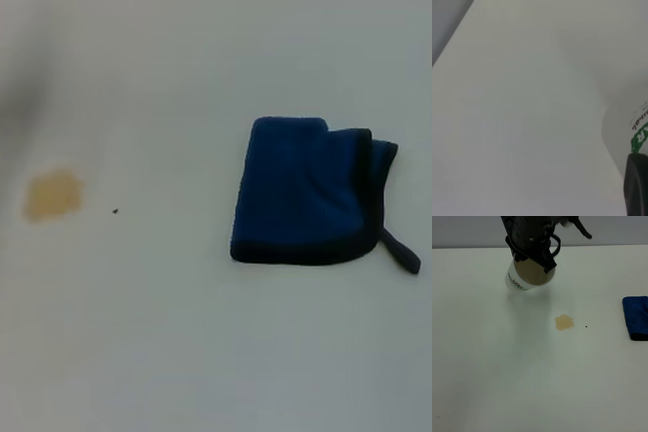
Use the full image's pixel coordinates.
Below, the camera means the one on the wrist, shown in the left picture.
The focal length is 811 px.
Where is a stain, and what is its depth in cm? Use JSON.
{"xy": [54, 197], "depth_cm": 59.9}
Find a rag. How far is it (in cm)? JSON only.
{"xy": [305, 191], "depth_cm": 57.7}
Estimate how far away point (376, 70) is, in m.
0.659
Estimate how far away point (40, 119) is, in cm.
64.1
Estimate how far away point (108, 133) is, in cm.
63.1
